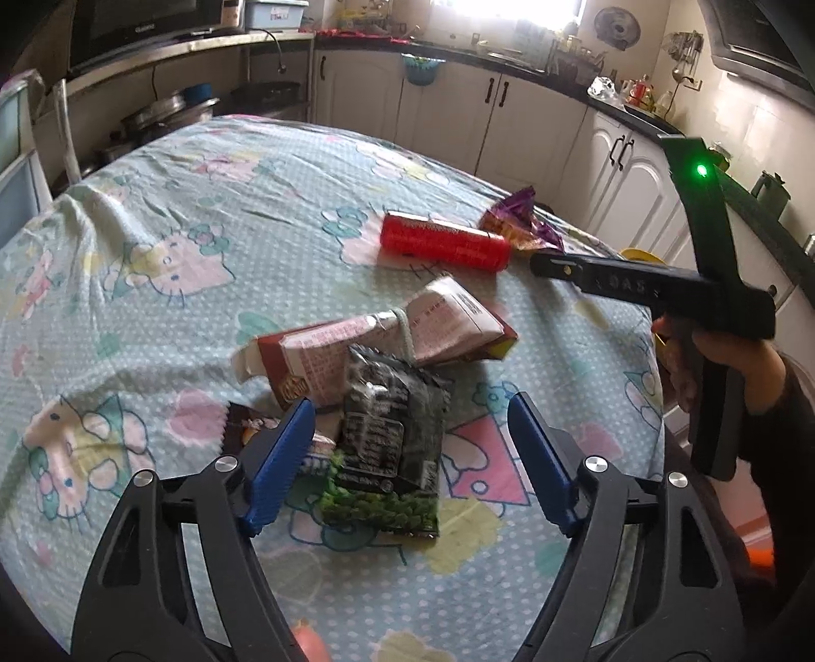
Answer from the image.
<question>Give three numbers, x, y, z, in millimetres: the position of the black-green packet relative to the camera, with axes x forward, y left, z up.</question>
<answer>(102, 8, -53)</answer>
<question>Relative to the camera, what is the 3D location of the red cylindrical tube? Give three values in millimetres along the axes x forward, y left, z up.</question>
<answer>(207, 1, 62)</answer>
